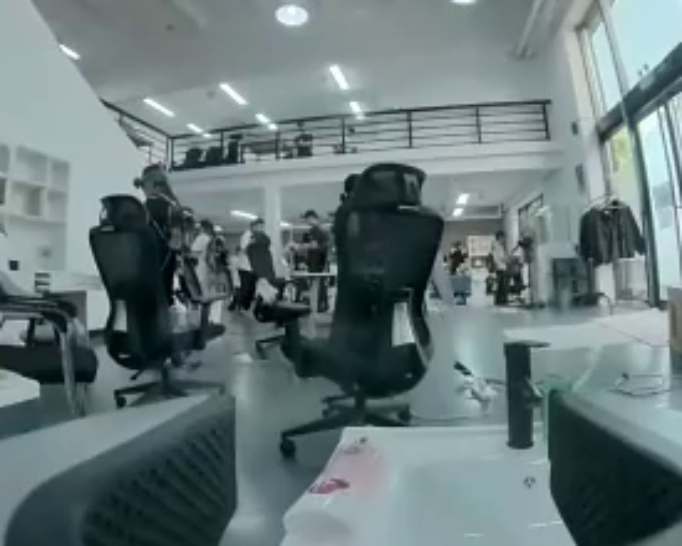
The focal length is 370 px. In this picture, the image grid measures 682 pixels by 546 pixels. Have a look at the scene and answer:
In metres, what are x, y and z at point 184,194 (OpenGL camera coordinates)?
(-3.034, 1.438, -7.054)

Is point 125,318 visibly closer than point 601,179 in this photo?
Yes

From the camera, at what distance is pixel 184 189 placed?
22.894 feet

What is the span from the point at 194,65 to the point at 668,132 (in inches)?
324.51

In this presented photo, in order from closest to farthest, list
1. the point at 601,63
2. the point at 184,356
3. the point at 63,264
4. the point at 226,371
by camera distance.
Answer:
the point at 184,356, the point at 226,371, the point at 63,264, the point at 601,63

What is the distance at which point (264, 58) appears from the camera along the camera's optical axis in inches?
265.18

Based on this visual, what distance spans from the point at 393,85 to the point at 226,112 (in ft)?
12.06

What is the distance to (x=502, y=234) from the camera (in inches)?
259.72

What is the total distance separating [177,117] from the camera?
26.281 ft

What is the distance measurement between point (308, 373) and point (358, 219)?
64.5 cm

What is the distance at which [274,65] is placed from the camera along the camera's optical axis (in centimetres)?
674.8

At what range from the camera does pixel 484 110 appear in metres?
6.18

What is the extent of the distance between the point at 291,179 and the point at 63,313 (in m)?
5.68

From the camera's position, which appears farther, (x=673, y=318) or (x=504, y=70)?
(x=504, y=70)

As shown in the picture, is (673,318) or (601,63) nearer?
(673,318)

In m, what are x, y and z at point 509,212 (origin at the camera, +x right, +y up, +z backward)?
(3.149, 1.101, -6.536)

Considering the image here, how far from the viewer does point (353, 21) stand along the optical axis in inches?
247.90

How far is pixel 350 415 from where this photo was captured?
1673mm

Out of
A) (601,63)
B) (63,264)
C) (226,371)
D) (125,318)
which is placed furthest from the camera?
(601,63)

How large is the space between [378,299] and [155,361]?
4.244 feet

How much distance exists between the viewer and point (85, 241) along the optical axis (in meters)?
3.87

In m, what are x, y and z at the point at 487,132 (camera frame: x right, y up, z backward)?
(2.632, 2.534, -6.182)

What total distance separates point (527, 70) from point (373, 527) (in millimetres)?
7725
